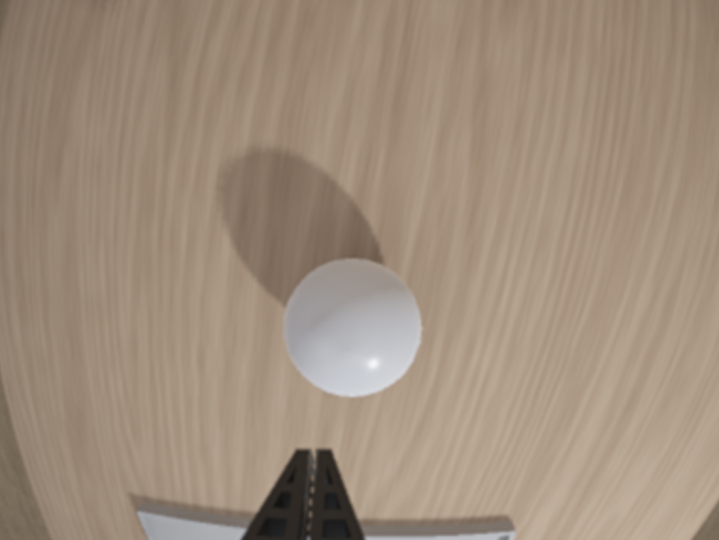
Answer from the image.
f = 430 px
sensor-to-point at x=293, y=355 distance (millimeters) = 195
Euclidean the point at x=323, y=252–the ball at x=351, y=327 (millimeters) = 72
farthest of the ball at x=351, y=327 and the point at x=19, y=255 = point at x=19, y=255
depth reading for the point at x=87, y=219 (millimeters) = 240
